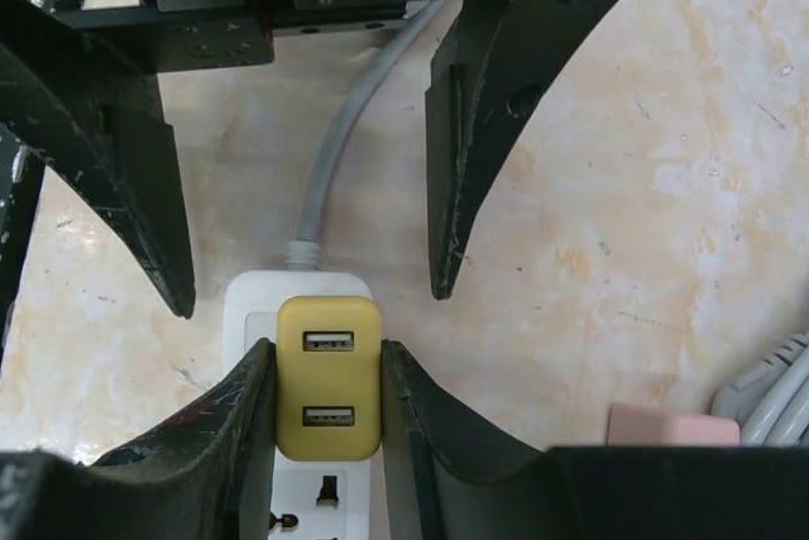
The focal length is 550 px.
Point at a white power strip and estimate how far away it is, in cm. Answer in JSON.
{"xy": [331, 519], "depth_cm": 17.2}
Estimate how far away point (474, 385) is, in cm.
20.9
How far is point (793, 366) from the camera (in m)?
0.190
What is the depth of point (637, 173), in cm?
22.2
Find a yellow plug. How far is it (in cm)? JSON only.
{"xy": [328, 425], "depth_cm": 13.0}
